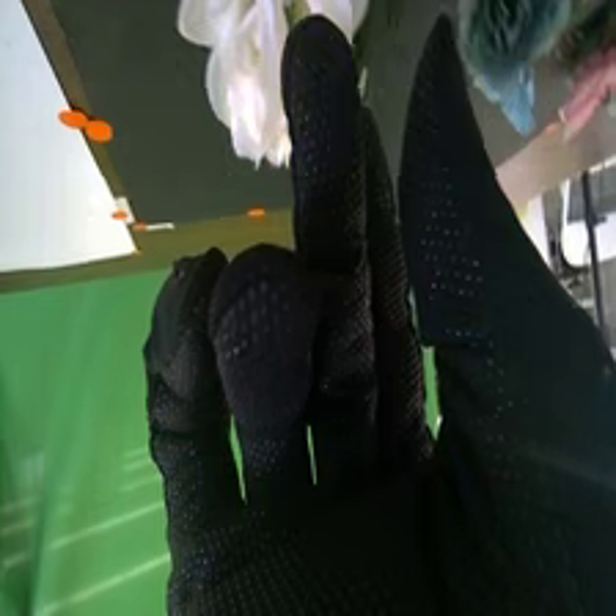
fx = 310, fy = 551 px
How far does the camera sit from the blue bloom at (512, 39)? 134 millimetres.
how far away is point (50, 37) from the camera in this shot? 134 millimetres.
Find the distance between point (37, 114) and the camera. 164 millimetres.
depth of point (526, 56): 135 millimetres.
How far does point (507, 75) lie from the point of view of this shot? 141 millimetres.
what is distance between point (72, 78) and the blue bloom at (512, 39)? 206 millimetres.
